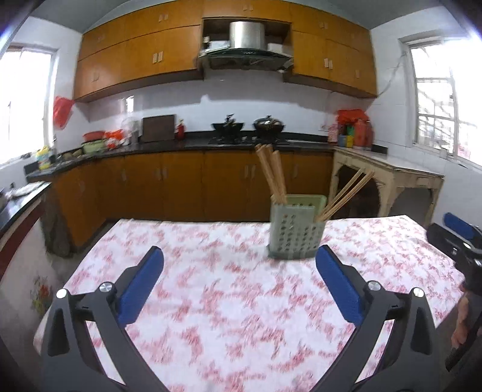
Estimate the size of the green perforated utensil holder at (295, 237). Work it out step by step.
Physical size ≈ 15.6 cm
Edges: (295, 259), (299, 194)
Size in the image = √((299 − 295)² + (259 − 194)²) = 65 px
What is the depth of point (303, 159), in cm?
155.9
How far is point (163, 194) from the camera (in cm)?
159.2
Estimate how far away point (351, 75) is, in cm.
142.7
